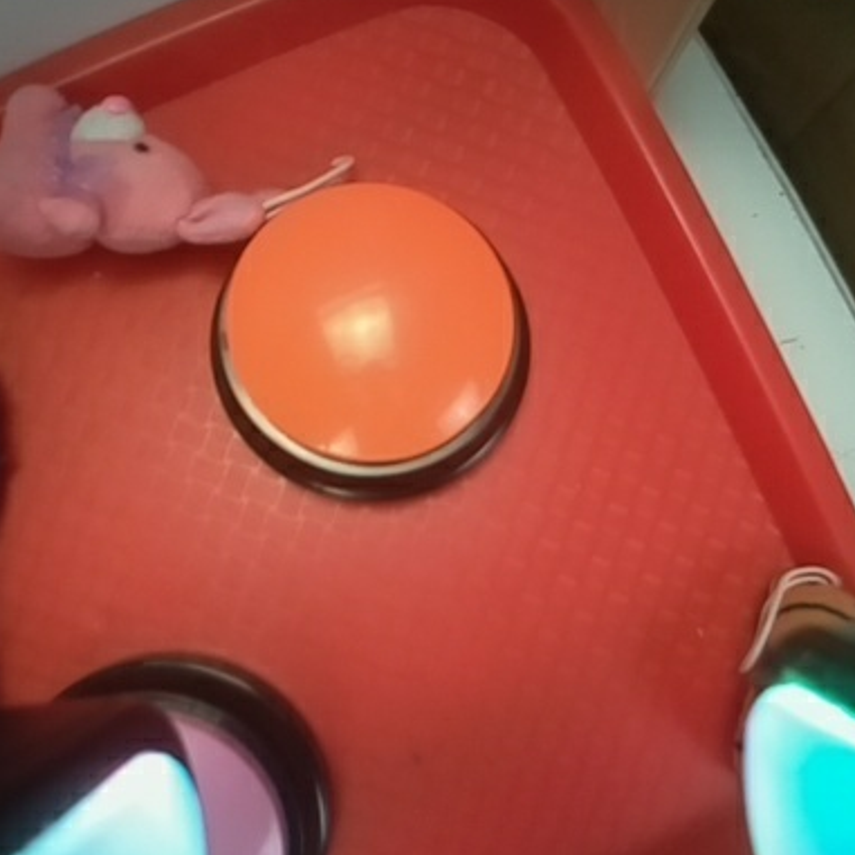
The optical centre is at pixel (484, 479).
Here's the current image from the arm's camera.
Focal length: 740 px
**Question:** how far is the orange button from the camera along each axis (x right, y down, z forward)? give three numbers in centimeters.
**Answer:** (-2.8, -4.0, 17.7)

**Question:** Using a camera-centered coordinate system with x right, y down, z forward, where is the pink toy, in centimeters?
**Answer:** (-10.3, -7.5, 17.7)

